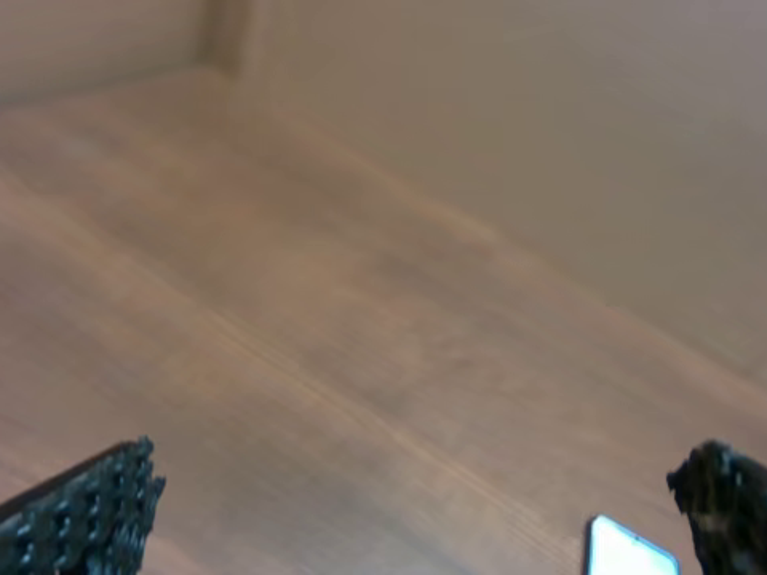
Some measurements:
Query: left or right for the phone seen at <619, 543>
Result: right
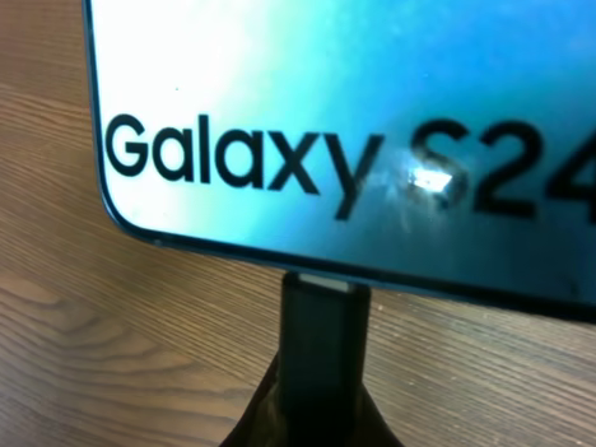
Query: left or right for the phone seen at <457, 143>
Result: right
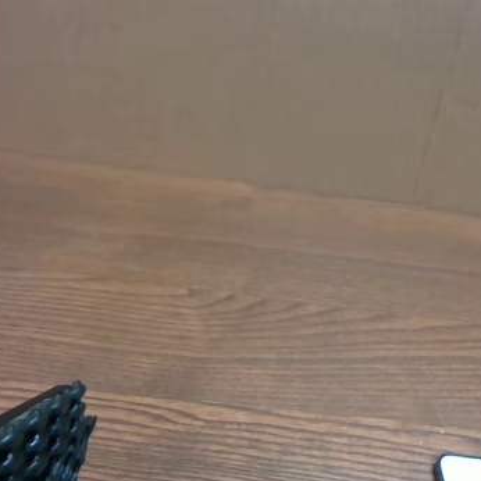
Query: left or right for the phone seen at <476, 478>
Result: right
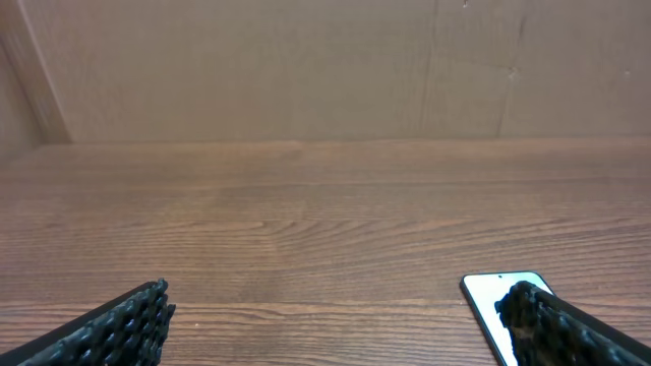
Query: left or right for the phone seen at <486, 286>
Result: right
